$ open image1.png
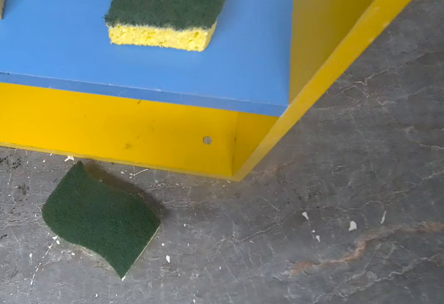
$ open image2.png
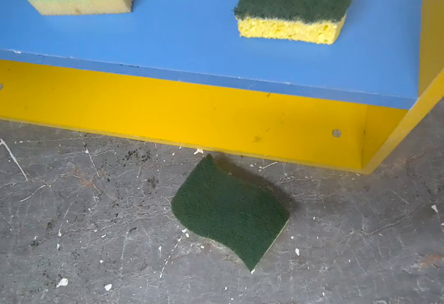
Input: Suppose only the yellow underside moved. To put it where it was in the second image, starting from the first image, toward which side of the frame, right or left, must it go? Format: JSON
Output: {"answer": "right"}
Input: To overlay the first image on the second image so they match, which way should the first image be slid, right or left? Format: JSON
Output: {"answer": "right"}
